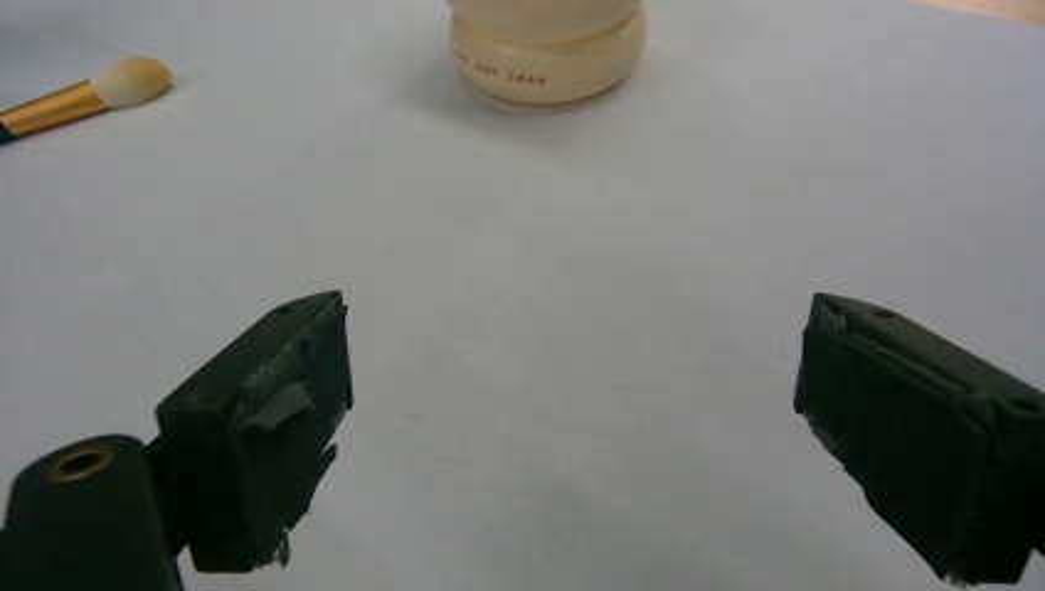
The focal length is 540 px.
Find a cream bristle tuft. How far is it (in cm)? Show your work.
Pixel: (131, 80)
Edge pixels: (103, 99), (162, 64)
Span in pixels = √((162 - 103)² + (99 - 64)²) = 69 px
Actual span ≈ 3.6 cm
Depth = focal length × actual span / span in pixels = 540 × 3.6 / 69 = 28.2 cm
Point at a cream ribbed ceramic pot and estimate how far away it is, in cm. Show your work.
Pixel: (545, 52)
Edge pixels: (454, 51), (639, 51)
Span in pixels = 639 - 454 = 185 px
Actual span ≈ 9.1 cm
Depth = focal length × actual span / span in pixels = 540 × 9.1 / 185 = 26.6 cm
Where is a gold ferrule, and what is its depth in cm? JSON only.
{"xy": [75, 104], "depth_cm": 28.5}
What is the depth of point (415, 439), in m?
0.17
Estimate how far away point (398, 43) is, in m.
0.32
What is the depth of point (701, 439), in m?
0.17
